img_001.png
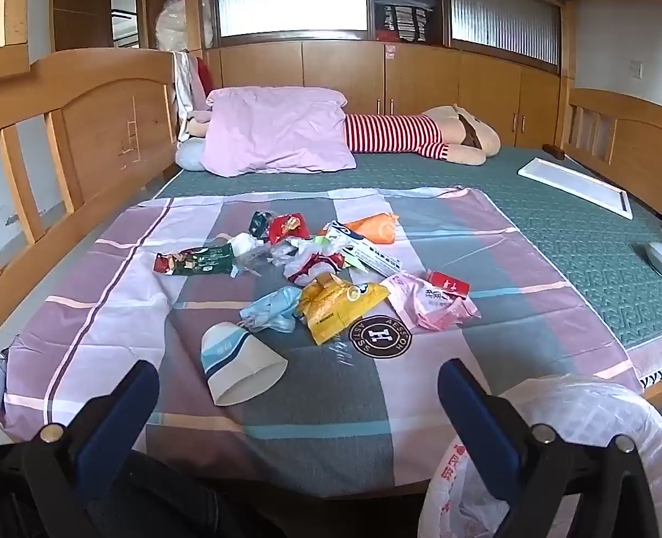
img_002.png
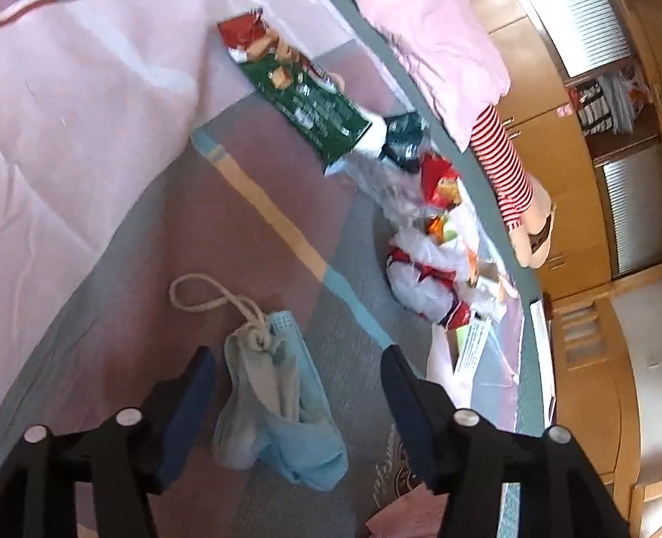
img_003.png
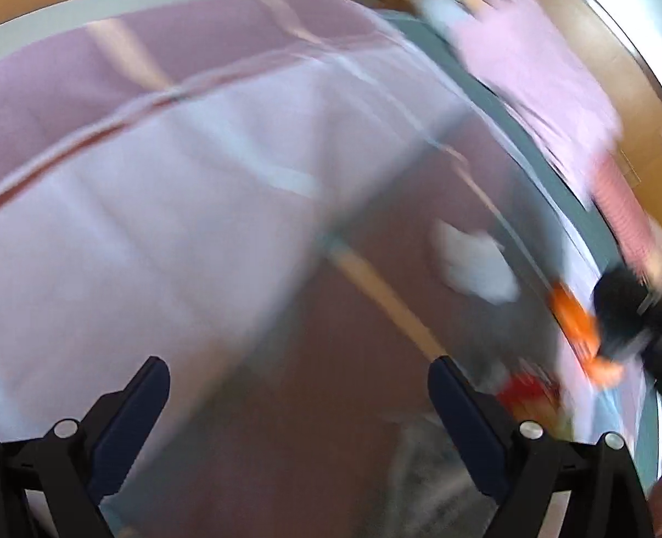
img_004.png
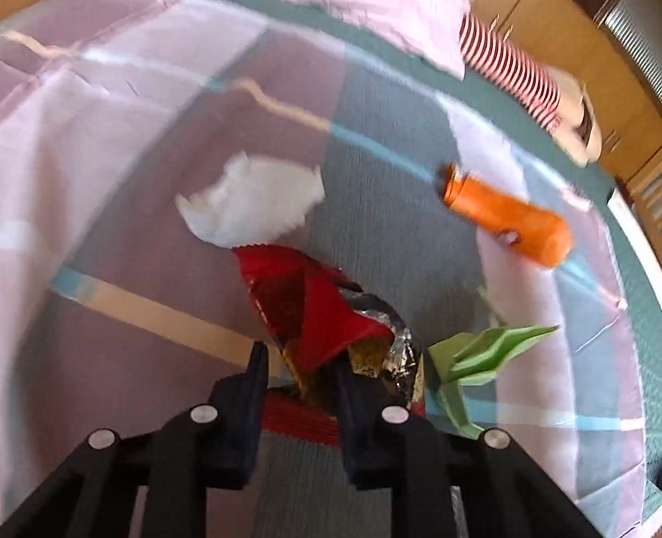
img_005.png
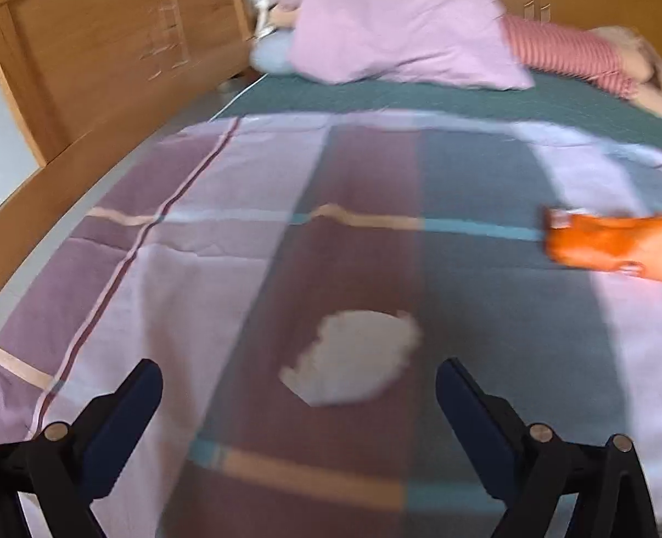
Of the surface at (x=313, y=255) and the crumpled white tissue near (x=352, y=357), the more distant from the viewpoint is the surface at (x=313, y=255).
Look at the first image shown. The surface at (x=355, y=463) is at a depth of 297 mm.
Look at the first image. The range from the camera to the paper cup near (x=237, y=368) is 337 mm.
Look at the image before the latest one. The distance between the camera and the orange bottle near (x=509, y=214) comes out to 276 mm.
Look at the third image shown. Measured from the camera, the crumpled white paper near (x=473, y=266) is 277 mm away.
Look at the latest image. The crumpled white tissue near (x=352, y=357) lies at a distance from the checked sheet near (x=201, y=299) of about 124 mm.
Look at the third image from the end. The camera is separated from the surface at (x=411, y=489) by 167 mm.
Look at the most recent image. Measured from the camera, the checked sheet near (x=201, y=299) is 244 mm away.
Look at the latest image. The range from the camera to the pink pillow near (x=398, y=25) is 531 mm.
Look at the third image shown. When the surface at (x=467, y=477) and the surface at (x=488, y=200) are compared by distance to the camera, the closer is the surface at (x=467, y=477).
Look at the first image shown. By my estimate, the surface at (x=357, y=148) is 1190 mm from the camera.
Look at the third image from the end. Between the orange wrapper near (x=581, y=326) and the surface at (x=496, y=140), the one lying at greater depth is the surface at (x=496, y=140).
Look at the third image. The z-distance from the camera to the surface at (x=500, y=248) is 315 mm.
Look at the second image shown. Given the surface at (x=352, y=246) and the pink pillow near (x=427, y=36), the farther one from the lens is the pink pillow near (x=427, y=36).
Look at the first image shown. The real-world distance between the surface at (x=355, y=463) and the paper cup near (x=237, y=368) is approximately 158 mm.
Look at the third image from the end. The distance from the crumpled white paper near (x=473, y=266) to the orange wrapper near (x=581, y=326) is 186 mm.
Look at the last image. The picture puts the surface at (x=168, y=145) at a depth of 435 mm.
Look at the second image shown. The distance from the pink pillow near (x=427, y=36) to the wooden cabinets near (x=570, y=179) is 1064 mm.
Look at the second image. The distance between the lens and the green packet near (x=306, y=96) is 228 mm.
